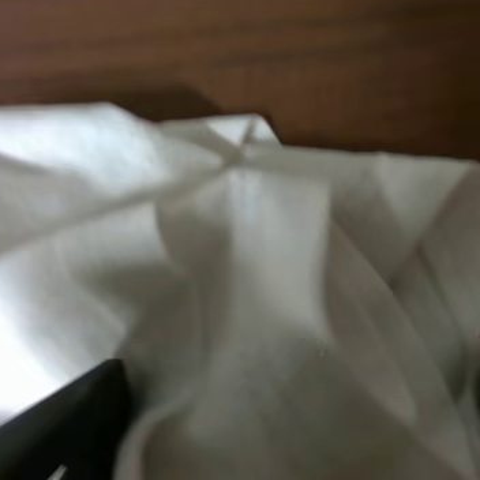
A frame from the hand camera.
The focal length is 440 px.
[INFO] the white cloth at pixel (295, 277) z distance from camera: 91 mm
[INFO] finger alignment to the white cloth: 1 mm to the left, 25 mm up
